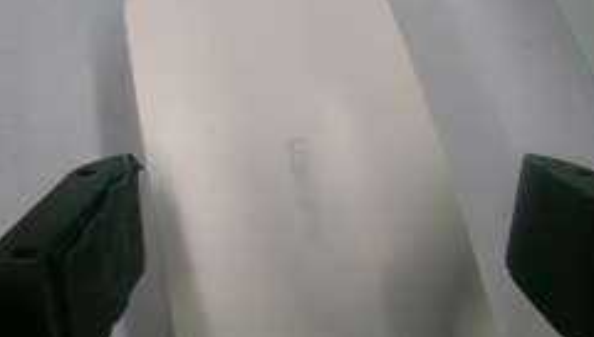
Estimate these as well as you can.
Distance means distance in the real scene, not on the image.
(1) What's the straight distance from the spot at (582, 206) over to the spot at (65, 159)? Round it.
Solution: The distance is about 11 cm.
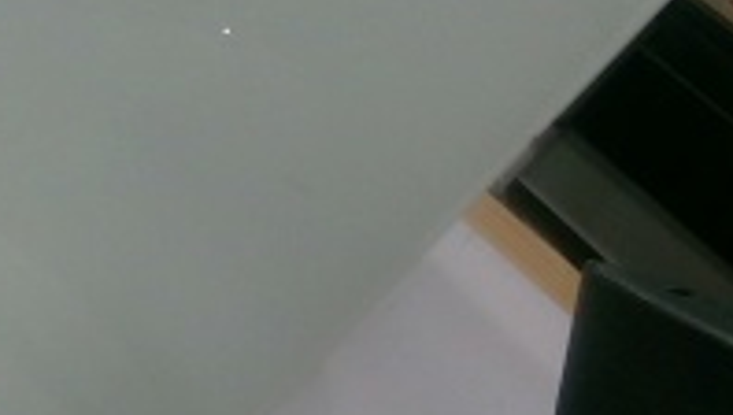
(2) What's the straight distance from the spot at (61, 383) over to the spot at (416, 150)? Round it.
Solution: The distance is about 11 cm.
